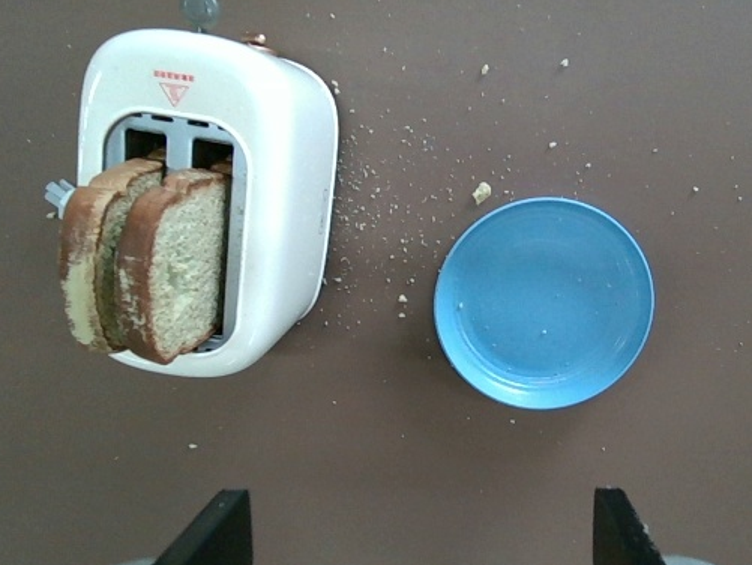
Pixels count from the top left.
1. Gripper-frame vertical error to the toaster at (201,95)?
Up: 6.2 inches.
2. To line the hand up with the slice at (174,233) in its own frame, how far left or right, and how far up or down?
Left: 5.7 inches, then up: 2.9 inches.
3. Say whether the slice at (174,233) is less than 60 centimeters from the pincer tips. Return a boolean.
True
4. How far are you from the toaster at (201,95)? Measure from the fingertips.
11.3 inches.
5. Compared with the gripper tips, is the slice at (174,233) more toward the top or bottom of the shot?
Top.
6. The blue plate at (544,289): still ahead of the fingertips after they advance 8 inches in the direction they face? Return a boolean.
True
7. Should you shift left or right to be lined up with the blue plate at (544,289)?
Right.
